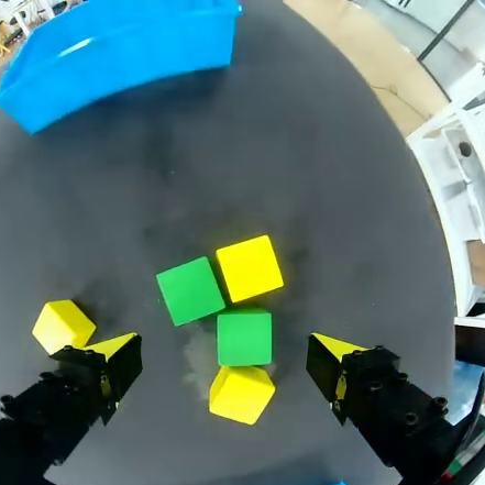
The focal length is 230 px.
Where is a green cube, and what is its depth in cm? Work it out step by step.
Pixel: (193, 296)
Opposite edges: (180, 265), (200, 316)
Size in pixels = √((200 - 180)² + (316 - 265)²) = 55 px
Real size ≈ 2.8 cm
Depth = focal length × real size / size in pixels = 230 × 2.8 / 55 = 11.7 cm
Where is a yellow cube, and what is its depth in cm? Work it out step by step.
Pixel: (249, 263)
Opposite edges: (241, 242), (258, 294)
Size in pixels = √((258 - 241)² + (294 - 242)²) = 55 px
Real size ≈ 2.8 cm
Depth = focal length × real size / size in pixels = 230 × 2.8 / 55 = 11.7 cm
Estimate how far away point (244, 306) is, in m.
0.14
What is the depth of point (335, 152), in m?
0.16
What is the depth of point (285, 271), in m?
0.15
